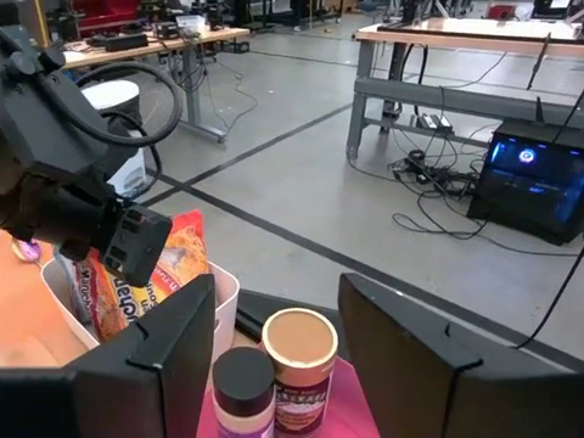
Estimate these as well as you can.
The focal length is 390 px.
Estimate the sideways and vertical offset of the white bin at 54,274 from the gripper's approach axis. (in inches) left 8.5, then down 6.0
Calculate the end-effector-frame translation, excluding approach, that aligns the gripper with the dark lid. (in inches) left 0.3, then down 5.6
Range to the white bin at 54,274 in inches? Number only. 17.1
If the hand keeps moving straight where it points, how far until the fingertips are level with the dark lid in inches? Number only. 5.0
